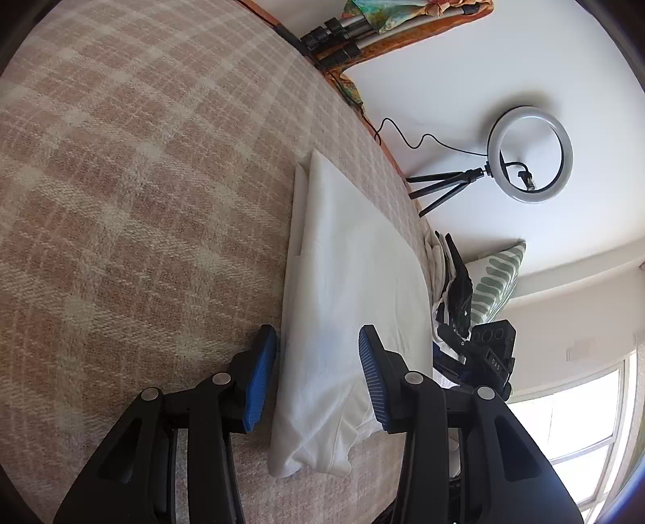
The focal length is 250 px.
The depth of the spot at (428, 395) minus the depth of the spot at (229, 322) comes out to -43 mm.
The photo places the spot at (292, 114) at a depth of 195 mm.
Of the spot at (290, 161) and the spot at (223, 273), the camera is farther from the spot at (290, 161).
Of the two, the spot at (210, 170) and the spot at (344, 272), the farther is the spot at (344, 272).
